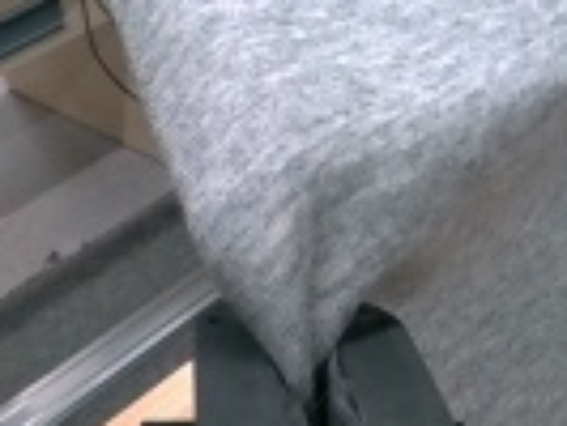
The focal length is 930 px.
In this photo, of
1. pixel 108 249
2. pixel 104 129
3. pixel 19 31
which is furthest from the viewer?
pixel 104 129

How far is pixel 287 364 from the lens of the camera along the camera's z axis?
3.83 inches

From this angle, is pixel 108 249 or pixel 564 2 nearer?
pixel 564 2

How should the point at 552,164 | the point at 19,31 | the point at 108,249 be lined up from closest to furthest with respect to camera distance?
the point at 552,164, the point at 19,31, the point at 108,249

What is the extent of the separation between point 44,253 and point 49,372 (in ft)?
0.982

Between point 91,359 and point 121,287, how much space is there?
170 mm

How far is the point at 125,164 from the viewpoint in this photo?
1799 millimetres

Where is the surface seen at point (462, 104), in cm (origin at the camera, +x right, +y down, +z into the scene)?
(1.8, -1.1, 9.9)

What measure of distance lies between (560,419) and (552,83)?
81 mm

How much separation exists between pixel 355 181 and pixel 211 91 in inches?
0.71

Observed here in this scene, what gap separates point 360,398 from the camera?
0.285 feet

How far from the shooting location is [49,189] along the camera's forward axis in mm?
1755

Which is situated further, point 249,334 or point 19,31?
point 19,31

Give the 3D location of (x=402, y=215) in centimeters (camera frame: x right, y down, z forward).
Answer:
(1.2, 0.0, 10.0)

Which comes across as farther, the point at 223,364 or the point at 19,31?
the point at 19,31

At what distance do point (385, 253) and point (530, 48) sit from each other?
1.05 inches

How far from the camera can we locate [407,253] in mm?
109

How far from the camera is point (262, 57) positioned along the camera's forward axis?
0.098m

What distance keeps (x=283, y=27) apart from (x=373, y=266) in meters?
0.027

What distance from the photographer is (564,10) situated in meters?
0.108

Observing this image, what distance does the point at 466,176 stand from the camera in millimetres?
102

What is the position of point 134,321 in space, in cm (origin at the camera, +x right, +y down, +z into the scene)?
(-23.8, 17.3, 144.0)

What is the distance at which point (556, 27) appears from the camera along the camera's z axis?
0.348 feet
